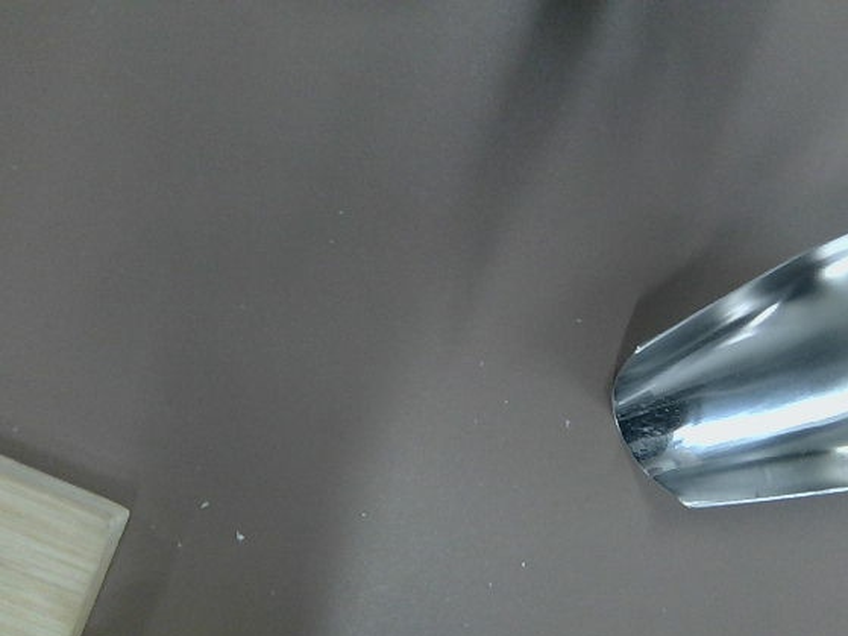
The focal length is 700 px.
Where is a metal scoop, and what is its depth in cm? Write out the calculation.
Pixel: (821, 380)
Edge pixels: (784, 262), (812, 494)
Size in pixels = √((812 − 784)² + (494 − 262)²) = 234 px
Real size ≈ 9.1 cm
Depth = focal length × real size / size in pixels = 700 × 9.1 / 234 = 27.2 cm
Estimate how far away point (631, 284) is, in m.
0.290
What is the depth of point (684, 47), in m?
0.282
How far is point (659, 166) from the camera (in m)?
0.286
